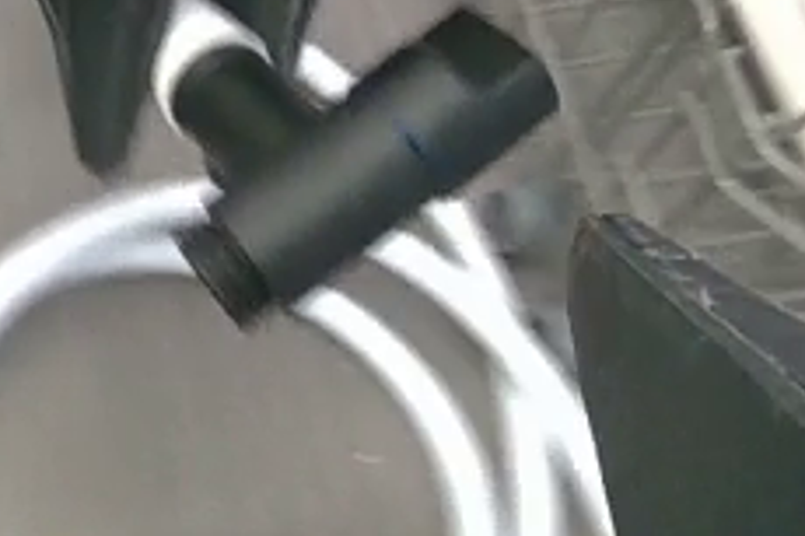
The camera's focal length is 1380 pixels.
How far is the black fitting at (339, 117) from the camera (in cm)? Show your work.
True size ≈ 5.2 cm
Edges: (207, 210), (480, 20)
Size in pixels = sqrt((480 - 207)^2 + (210 - 20)^2) = 333 px
Distance = focal length * true size / size in pixels = 1380 * 5.2 / 333 = 21.5 cm
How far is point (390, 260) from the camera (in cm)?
48.8
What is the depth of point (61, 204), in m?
0.50
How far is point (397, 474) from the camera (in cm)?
46.2
